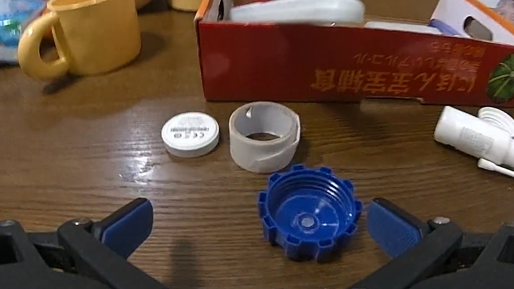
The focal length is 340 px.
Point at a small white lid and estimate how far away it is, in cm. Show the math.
Position in the image: (191, 133)
Edge pixels: (161, 137), (219, 133)
Apparent size = √((219 - 161)² + (137 - 133)²) = 58 px
Real size ≈ 4.0 cm
Depth = focal length · real size / apparent size = 340 · 4.0 / 58 = 23.4 cm
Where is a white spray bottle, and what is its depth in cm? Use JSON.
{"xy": [484, 144], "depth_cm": 20.6}
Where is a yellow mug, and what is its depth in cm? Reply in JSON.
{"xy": [92, 29], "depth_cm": 28.4}
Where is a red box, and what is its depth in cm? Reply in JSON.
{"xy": [367, 70], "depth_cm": 25.3}
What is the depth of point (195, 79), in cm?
30.5
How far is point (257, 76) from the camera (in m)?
0.257
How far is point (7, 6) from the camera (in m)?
0.315
